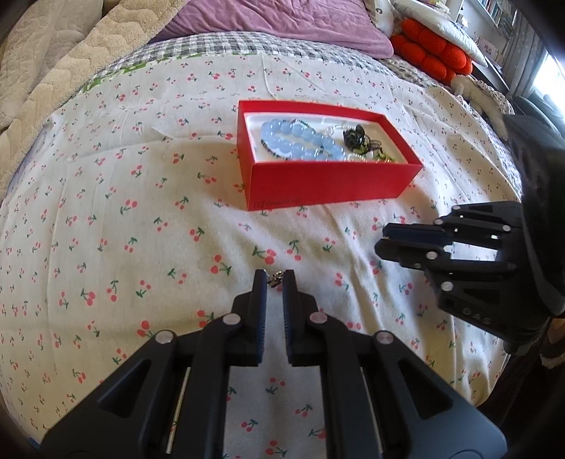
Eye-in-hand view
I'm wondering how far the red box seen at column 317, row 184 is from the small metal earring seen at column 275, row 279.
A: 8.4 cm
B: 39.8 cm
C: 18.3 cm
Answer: A
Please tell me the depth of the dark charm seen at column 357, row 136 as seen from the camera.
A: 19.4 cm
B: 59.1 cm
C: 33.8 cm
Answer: A
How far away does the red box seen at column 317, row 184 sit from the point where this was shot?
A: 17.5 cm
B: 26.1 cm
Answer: A
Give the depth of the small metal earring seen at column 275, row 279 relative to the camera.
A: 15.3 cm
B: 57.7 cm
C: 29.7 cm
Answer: A
